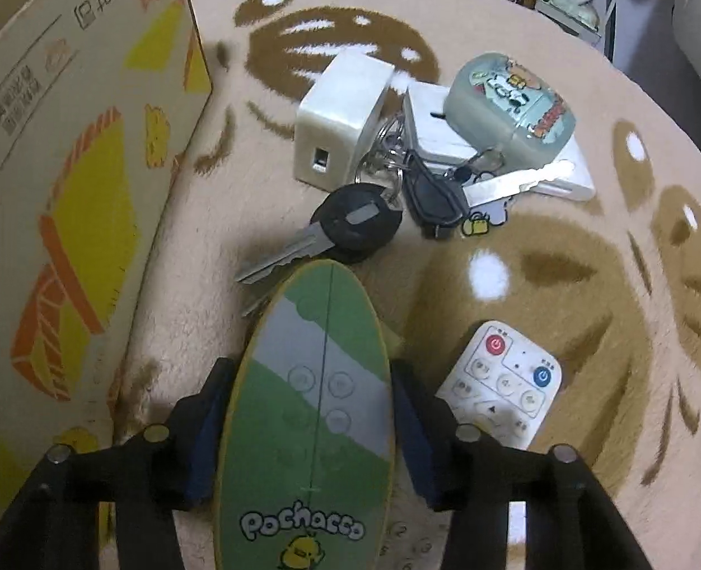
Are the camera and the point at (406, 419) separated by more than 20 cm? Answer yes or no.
no
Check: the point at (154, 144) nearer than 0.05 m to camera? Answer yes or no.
no
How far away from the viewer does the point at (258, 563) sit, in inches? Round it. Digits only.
3
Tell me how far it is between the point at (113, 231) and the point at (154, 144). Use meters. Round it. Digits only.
0.04
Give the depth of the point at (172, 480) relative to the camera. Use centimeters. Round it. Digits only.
6
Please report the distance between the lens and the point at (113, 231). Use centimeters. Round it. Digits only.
10
